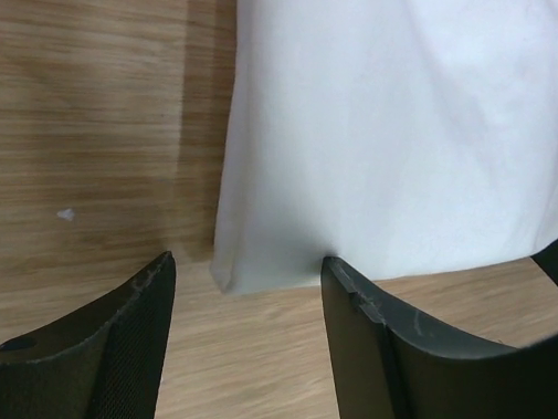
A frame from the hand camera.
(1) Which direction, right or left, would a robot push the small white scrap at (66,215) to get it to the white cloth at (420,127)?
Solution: right
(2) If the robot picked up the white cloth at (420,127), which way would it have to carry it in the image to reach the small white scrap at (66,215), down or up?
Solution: down
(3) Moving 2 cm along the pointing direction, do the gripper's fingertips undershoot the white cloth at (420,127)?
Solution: yes
